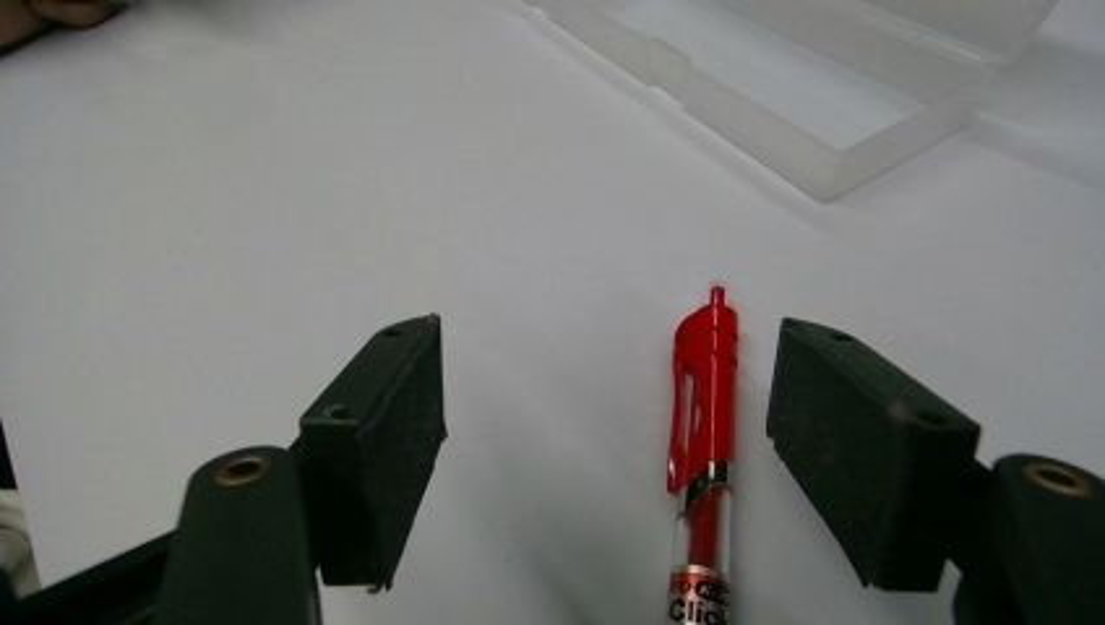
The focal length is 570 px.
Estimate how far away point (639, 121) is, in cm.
22.3
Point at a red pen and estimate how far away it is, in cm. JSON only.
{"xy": [704, 358], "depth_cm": 14.4}
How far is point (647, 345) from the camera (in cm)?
15.8
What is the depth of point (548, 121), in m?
0.230
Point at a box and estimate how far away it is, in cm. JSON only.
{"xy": [835, 84], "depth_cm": 22.4}
